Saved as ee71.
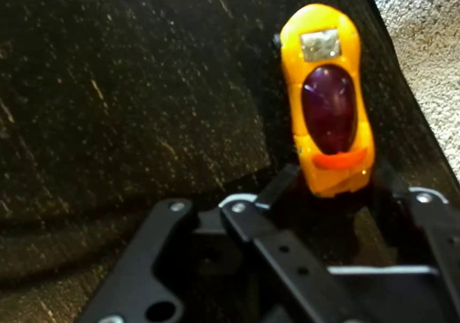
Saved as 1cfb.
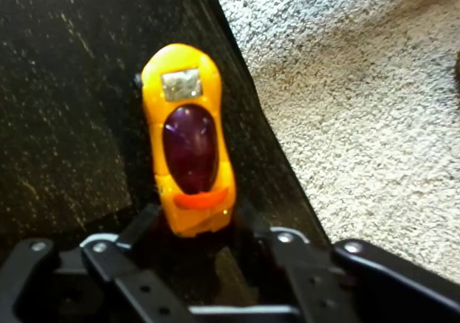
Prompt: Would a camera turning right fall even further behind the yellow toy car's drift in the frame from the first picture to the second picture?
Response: yes

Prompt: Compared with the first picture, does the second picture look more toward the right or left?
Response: right

